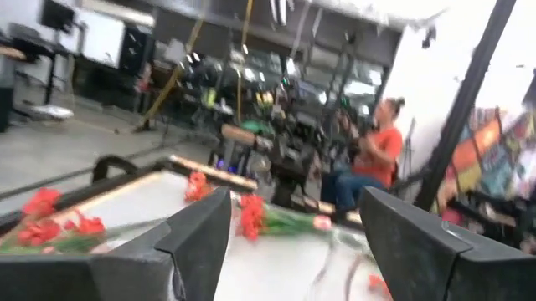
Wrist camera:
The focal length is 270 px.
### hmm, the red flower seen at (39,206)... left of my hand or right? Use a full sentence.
With respect to the fingers, the red flower seen at (39,206) is located on the left.

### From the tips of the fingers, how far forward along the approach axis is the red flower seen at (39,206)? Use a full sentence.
To be level with the red flower seen at (39,206), the gripper must still advance 23.0 cm.

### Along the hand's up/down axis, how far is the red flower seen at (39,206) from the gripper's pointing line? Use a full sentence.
The gripper's vertical error to the red flower seen at (39,206), expressed in its own frame, is 14.3 cm down.

